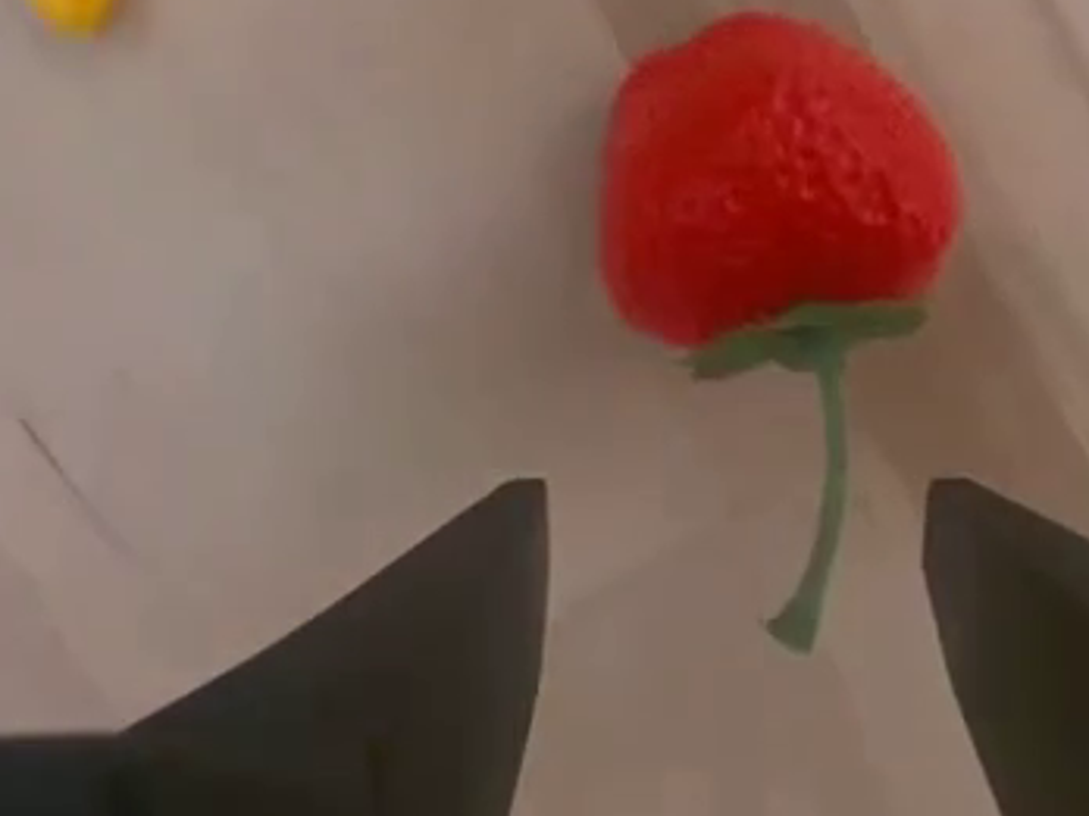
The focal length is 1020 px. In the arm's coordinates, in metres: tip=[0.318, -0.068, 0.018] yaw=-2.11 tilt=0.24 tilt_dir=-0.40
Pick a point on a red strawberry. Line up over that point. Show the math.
Red strawberry: pixel (780, 179)
Going straight down, the gripper lands at: (738, 443)
Offset right in the image ~ 0.002 m
Offset up in the image ~ 0.035 m
Image right, in the arm's axes = (cos(yaw), sin(yaw)) = (cos(-2.11), sin(-2.11)) = (-0.513, -0.858)
Image up, in the arm's axes = (-sin(yaw), cos(yaw)) = (0.858, -0.513)
Move = offset right * image right + offset up * image up = 0.002 * (-0.513, -0.858) + 0.035 * (0.858, -0.513) = (0.029, -0.020) m
Target = tip + move = (0.318, -0.068) + (0.029, -0.020) = (0.347, -0.088) m
Length of the move = sqrt(0.029**2 + (-0.020)**2) = 0.035 m
Lined up before moving (within 0.02 m)? 0.035 >= 0.02, so no
